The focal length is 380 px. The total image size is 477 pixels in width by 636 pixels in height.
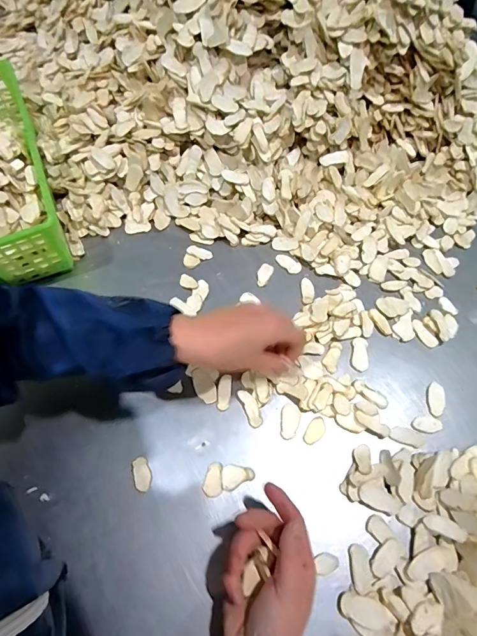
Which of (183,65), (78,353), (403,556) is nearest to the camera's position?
(78,353)

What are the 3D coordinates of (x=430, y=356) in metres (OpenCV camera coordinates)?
(0.240, 0.048, 0.479)

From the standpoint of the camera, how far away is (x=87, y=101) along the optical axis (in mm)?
574

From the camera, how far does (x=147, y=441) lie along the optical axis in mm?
419

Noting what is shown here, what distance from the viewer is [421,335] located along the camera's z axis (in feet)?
1.60

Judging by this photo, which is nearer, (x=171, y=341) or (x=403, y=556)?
(x=171, y=341)

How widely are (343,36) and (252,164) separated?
19.3cm

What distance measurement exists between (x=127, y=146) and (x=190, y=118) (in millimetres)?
97

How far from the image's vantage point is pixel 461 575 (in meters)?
0.36

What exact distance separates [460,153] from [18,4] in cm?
90.9

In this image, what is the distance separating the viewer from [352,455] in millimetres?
420

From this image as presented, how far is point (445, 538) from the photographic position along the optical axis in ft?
1.27

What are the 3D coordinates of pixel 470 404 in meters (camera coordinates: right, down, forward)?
(0.277, 0.103, 0.455)

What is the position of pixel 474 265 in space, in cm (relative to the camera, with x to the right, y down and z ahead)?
(33.7, -7.5, 54.6)

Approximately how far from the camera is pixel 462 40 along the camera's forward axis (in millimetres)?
542

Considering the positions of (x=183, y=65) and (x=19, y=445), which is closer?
(x=19, y=445)

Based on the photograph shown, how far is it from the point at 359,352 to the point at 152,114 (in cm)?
42.8

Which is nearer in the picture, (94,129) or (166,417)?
(166,417)

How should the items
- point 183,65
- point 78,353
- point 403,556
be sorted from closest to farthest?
point 78,353 < point 403,556 < point 183,65

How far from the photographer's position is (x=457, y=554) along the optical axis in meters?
0.38

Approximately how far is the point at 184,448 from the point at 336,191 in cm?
41.8

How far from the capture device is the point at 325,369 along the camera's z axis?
18.30 inches

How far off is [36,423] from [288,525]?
290 millimetres
